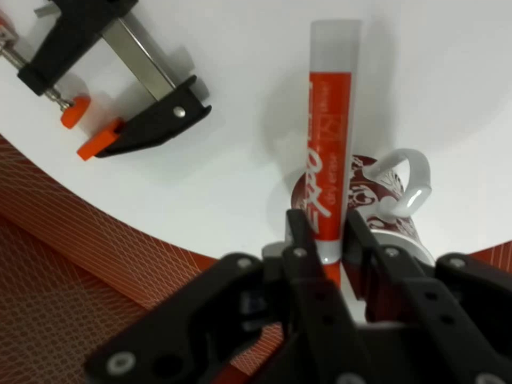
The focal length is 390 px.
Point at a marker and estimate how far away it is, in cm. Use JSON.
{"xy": [331, 154], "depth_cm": 14.5}
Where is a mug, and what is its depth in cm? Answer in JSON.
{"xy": [363, 195], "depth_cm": 25.1}
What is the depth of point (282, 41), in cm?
25.7
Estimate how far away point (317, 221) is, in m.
0.155
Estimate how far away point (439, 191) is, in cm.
31.6
